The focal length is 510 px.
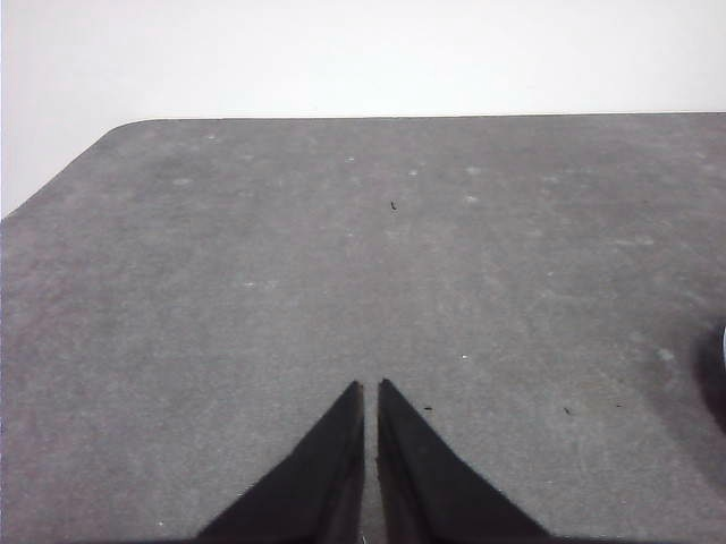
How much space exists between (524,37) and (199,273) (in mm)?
517

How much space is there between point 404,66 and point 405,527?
0.658 m

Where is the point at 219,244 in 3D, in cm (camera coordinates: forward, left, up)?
(41.6, 12.3, 2.3)

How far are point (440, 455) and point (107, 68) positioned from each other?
2.347 ft

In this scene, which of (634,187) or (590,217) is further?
(634,187)

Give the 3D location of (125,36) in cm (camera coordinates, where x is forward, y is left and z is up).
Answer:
(62.8, 29.9, 28.7)

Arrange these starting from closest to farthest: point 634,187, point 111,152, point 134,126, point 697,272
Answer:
point 697,272, point 634,187, point 111,152, point 134,126

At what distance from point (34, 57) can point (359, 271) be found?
1.783 feet

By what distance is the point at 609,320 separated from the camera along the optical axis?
0.336 meters

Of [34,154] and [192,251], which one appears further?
[34,154]

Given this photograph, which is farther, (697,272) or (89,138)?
(89,138)

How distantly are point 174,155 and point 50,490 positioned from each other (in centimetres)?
42.6

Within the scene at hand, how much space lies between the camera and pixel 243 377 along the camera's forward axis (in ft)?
0.956

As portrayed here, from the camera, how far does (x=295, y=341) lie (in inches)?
12.47

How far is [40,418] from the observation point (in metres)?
0.267

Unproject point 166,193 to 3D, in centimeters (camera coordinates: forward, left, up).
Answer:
(49.8, 19.8, 7.7)

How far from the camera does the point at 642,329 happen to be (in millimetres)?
329

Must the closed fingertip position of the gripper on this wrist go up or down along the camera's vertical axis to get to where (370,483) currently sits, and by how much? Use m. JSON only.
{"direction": "down", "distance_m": 0.067}

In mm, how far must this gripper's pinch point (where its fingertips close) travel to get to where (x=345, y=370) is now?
176

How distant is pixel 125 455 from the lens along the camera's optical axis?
0.816 ft

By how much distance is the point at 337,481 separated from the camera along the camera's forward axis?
0.083m

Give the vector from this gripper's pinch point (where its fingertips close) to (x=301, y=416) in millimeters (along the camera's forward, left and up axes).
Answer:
(144, 37, -45)

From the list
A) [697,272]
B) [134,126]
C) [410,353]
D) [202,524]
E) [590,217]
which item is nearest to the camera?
[202,524]

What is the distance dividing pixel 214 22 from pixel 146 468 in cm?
55.7

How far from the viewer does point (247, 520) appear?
0.071m

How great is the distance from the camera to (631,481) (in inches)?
9.32

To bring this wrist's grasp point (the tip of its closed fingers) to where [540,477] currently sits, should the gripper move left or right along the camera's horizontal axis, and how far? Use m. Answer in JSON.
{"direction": "right", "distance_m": 0.077}
